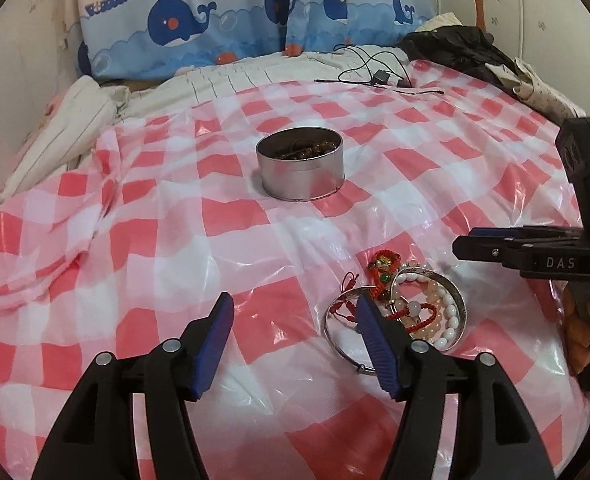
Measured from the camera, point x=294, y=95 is 490 millimeters away.
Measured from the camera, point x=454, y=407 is 93 millimeters away.
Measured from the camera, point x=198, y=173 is 275 millimeters away.
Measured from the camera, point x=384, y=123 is 339 millimeters away.
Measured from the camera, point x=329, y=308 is 161 millimeters away.
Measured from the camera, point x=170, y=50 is 628 millimeters away.
